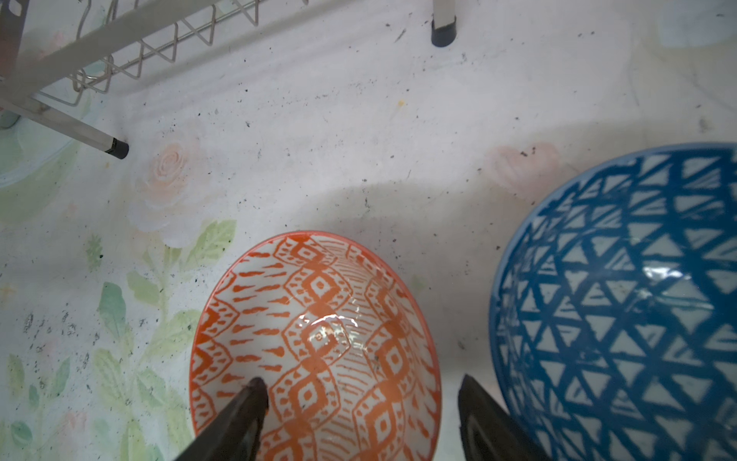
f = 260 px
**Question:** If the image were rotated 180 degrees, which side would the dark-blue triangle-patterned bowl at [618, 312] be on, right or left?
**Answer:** left

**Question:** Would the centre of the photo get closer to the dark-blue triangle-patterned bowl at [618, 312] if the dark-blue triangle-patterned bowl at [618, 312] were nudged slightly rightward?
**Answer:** no

